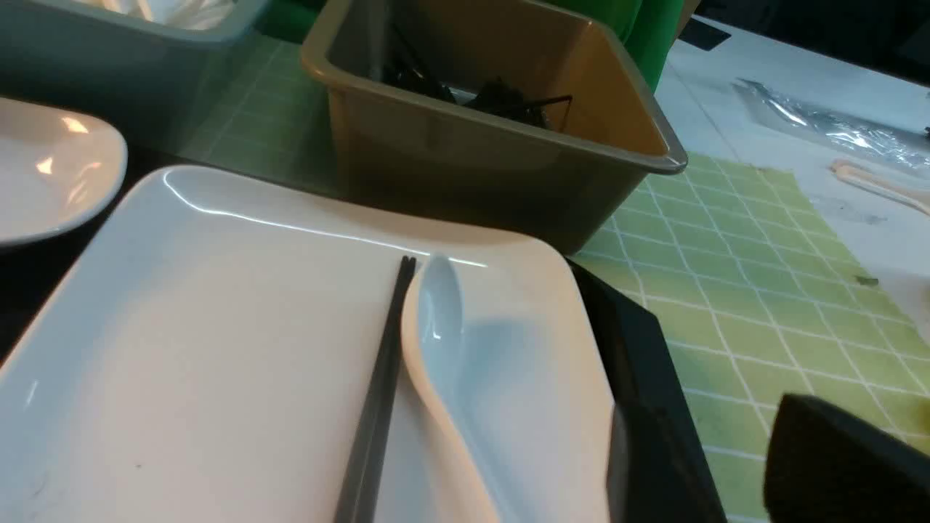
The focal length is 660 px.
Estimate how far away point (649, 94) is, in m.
0.451
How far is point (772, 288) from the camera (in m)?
0.473
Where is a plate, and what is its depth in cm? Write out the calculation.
Pixel: (218, 348)
Edge pixels: (17, 344), (596, 344)
Size in pixels = 596 - 17 = 579 px
Real size: about 25.1 cm
Depth = focal length * real size / size in pixels = 660 * 25.1 / 579 = 28.6 cm
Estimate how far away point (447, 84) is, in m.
0.619
